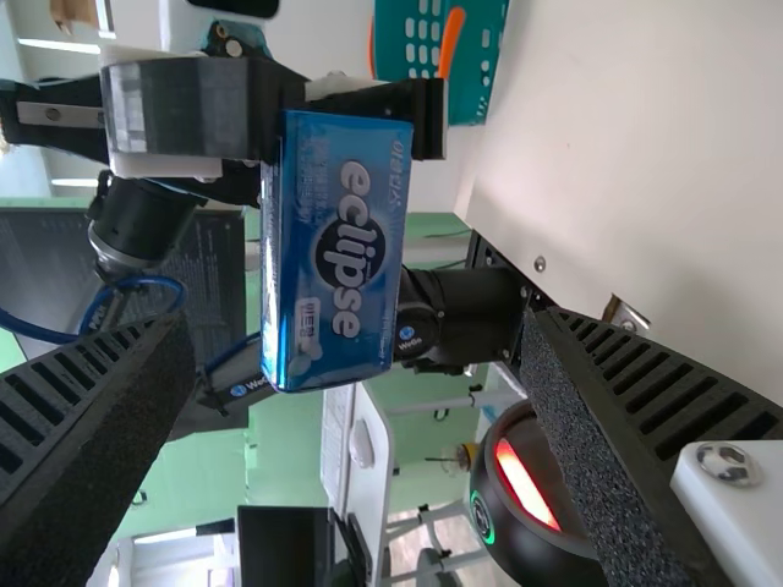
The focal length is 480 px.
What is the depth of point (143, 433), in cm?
8.9
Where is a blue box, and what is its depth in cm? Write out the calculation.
Pixel: (335, 192)
Edges: (316, 387), (341, 116)
Apparent size = sqrt((341 - 316)^2 + (387 - 116)^2) = 272 px
Actual size ≈ 7.5 cm
Depth = focal length * actual size / apparent size = 480 * 7.5 / 272 = 13.2 cm
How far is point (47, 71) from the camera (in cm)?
343.6
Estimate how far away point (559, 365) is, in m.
0.091
